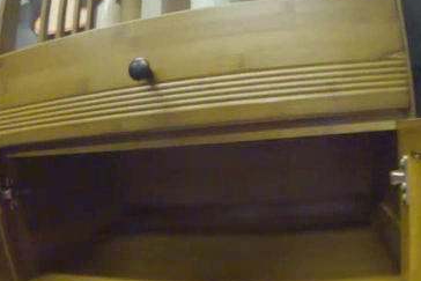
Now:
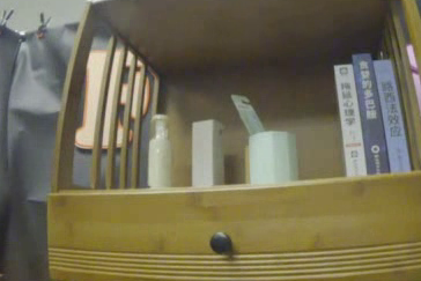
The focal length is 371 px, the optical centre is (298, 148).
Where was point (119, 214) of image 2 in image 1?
[48, 62]
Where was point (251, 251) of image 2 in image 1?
[173, 78]
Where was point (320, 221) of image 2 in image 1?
[245, 41]
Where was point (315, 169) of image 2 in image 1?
hidden
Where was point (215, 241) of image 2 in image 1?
[134, 67]
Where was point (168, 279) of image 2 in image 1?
[92, 121]
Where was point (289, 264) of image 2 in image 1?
[211, 89]
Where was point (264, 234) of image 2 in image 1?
[186, 57]
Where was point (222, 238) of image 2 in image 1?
[141, 64]
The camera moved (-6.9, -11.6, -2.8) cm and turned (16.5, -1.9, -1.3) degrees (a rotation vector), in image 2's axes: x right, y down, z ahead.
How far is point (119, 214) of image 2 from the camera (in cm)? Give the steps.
Match in image 1: (48, 62)
Lens distortion: too large to triangulate
Depth ≈ 44.9 cm
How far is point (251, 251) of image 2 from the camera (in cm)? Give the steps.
Match in image 1: (173, 78)
Lens distortion: too large to triangulate
Depth ≈ 42.5 cm
